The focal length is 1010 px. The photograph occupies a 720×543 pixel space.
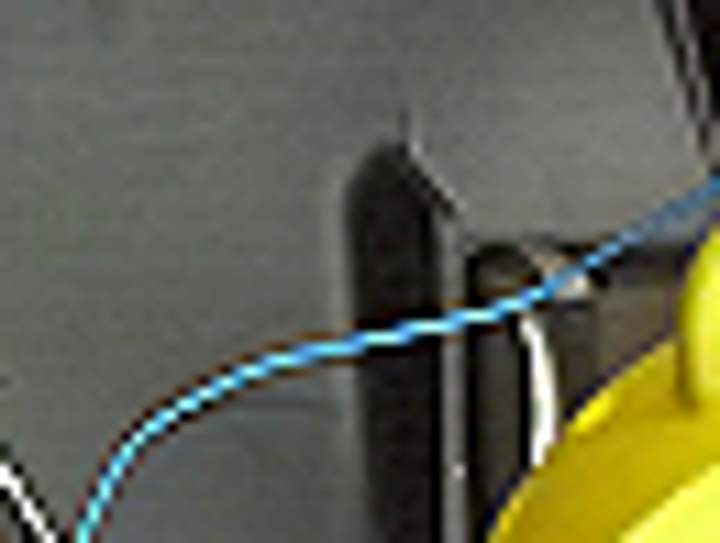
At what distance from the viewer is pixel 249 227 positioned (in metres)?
0.446

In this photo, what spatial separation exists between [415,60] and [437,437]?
0.203 m

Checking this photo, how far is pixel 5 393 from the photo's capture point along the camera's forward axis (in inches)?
15.13

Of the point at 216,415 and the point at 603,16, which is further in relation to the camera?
the point at 603,16

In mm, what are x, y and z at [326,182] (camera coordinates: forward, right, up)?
(462, -16, 40)

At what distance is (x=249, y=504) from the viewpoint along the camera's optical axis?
37.8 cm

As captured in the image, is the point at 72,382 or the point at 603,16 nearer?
the point at 72,382

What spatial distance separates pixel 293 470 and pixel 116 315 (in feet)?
0.332

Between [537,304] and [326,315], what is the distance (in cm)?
10.2

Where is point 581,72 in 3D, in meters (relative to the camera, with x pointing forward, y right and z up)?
(0.551, 0.117, 0.106)

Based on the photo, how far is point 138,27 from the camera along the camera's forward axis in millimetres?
452

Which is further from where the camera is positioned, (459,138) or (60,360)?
(459,138)

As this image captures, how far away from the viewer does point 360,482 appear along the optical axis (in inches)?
15.48

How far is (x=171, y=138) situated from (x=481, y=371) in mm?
173

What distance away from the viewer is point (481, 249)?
416mm

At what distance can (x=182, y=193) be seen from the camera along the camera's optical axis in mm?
442

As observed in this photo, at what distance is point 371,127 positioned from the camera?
0.476 meters

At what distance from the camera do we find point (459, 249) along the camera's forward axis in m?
0.418

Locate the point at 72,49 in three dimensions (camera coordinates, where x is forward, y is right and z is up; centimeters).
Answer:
(44.1, -12.9, 9.9)

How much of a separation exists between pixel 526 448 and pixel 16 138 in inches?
9.73

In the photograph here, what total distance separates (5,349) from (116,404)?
0.049 m
